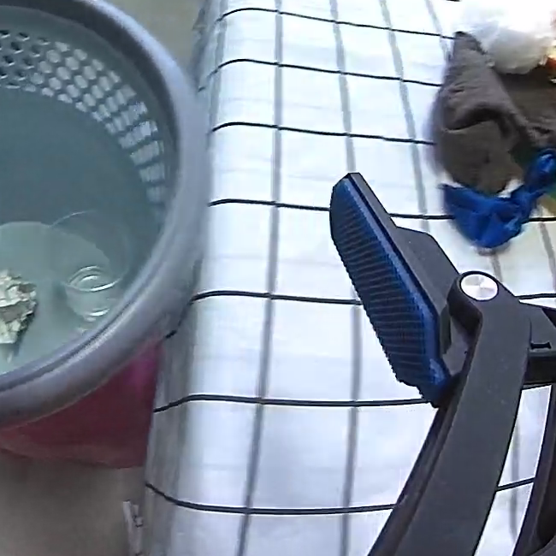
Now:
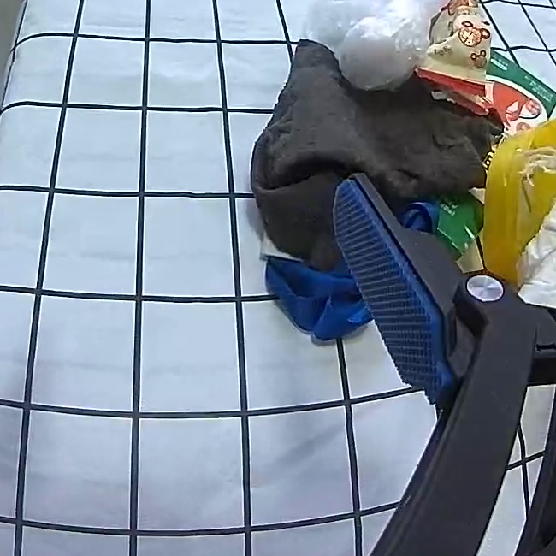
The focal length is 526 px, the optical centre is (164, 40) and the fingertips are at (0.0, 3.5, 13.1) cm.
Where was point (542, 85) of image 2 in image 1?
out of view
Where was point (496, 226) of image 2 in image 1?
out of view
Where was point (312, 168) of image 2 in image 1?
[483, 115]
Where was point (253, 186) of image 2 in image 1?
[435, 131]
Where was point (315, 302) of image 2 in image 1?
[481, 217]
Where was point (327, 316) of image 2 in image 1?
[492, 228]
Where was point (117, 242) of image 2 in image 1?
[330, 169]
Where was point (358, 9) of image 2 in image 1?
[502, 10]
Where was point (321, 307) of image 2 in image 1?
[486, 221]
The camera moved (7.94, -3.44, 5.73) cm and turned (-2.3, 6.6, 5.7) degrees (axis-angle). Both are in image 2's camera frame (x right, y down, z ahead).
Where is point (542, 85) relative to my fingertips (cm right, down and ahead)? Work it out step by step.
Same point in image 1: out of view, so can't triangulate
Depth ≈ 23.0 cm
Right of the camera ≈ 20.5 cm
Down from the camera ≈ 2.5 cm
From the fingertips = (right, down, depth) − fingertips = (20.5, 2.5, 23.0) − (0.0, 3.5, 13.1) = (20.5, -1.0, 9.9) cm
Would closing now pinch that exact spot? no
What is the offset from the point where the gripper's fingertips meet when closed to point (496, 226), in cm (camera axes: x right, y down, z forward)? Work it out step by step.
Same point in image 1: out of view, so can't triangulate
Depth ≈ 16.5 cm
Right of the camera ≈ 12.9 cm
Down from the camera ≈ 7.2 cm
From the fingertips = (right, down, depth) − fingertips = (12.9, 7.2, 16.5) − (0.0, 3.5, 13.1) = (12.9, 3.7, 3.4) cm
Would closing now pinch that exact spot? no
